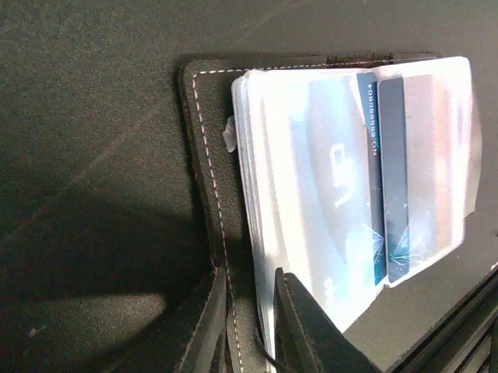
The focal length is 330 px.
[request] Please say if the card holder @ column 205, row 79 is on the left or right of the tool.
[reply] left
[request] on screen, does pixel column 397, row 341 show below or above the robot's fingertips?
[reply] below
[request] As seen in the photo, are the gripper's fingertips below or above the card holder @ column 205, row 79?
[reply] below
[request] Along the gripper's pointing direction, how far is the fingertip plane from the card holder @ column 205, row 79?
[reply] 1.6 cm
